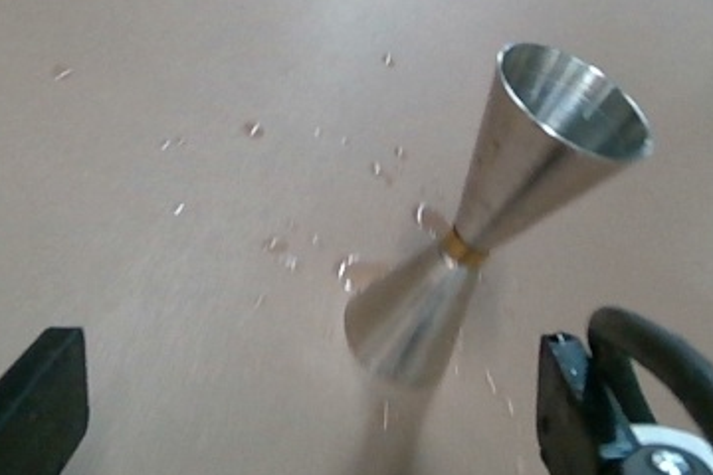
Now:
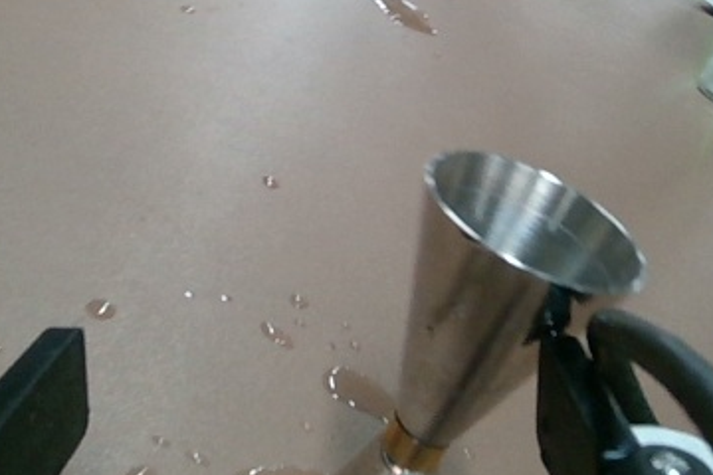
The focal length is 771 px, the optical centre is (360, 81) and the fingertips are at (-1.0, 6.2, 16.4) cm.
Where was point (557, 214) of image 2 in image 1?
[597, 100]
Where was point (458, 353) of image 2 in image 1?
[503, 192]
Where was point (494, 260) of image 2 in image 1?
[536, 129]
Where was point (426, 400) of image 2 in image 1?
[476, 217]
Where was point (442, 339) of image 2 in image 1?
[493, 180]
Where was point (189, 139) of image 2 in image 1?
[326, 16]
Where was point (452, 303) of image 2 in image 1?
[503, 157]
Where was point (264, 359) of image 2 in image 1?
[370, 189]
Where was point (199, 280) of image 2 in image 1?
[325, 124]
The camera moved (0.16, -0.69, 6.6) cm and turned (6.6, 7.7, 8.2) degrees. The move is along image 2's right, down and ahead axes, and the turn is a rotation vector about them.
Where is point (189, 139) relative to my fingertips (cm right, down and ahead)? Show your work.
In image 1: (326, 16)
Lens distortion: small
Corrected for the turn = (326, 16) rotated by (-6.6, -7.7, -8.2) degrees = (219, 118)
Parallax in x = 219 - 189 = 30 px
Pixels from centre = 219 - 360 = -141 px
Depth = (focal length * move right - pixels from centre * move ahead) / parallax = (771 * 0.16 - (-141) * 6.6) / 30 = (123.36 - (-930.6)) / 30 = 1053.96 / 30 = 35.1 cm
Right of the camera = (x - centre x) * depth / focal length = (189 - 360) * 35.1 / 771 = -7.8 cm
Down from the camera = (y - centre y) * depth / focal length = (139 - 81) * 35.1 / 771 = 2.6 cm
From the fingertips = (right, down, depth) - fingertips = (-7.8, 2.6, 35.1) - (-1.0, 6.2, 16.4) = (-6.8, -3.6, 18.7) cm
Would the fingertips close on that exact spot? no
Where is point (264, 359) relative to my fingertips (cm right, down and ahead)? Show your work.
In image 1: (370, 189)
Lens distortion: small
Corrected for the turn = (370, 189) rotated by (-6.6, -7.7, -8.2) degrees = (288, 287)
Parallax in y = 287 - 359 = -72 px
Pixels from centre = 287 - 81 = 206 px
Depth = (focal length * move down - pixels from centre * move ahead) / parallax = (771 * (-0.69) - 206 * 6.6) / (-72) = (-531.99 - 1359.6) / (-72) = -1891.59 / (-72) = 26.3 cm
Right of the camera = (x - centre x) * depth / focal length = (264 - 360) * 26.3 / 771 = -3.3 cm
Down from the camera = (y - centre y) * depth / focal length = (359 - 81) * 26.3 / 771 = 9.5 cm
From the fingertips = (right, down, depth) - fingertips = (-3.3, 9.5, 26.3) - (-1.0, 6.2, 16.4) = (-2.3, 3.3, 9.9) cm
Would the fingertips close on that exact spot? no
